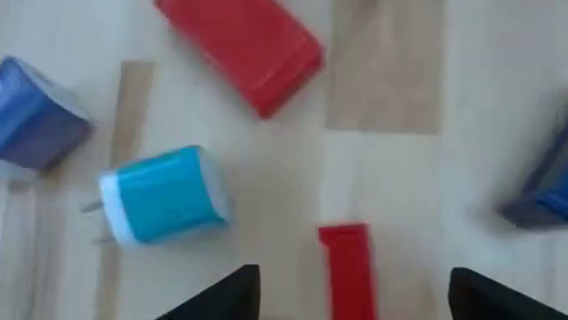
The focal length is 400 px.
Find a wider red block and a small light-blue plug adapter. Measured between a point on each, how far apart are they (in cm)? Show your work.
Wider red block: at (242, 46), depth ≈ 14.6 cm
Small light-blue plug adapter: at (158, 193), depth ≈ 13.0 cm
Gap in the image plane ≈ 5.9 cm
Depth gap = 14.6 − 13.0 = 1.6 cm
Total distance = √(gap in the image plane² + depth gap²) = √(5.9² + 1.6²) = 6.1 cm
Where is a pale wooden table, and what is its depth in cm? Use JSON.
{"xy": [393, 101], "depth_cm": 15.7}
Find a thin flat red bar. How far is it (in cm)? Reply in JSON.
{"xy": [348, 318], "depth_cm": 11.8}
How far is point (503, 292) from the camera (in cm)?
8.8
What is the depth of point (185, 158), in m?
0.131
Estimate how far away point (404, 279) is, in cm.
15.1
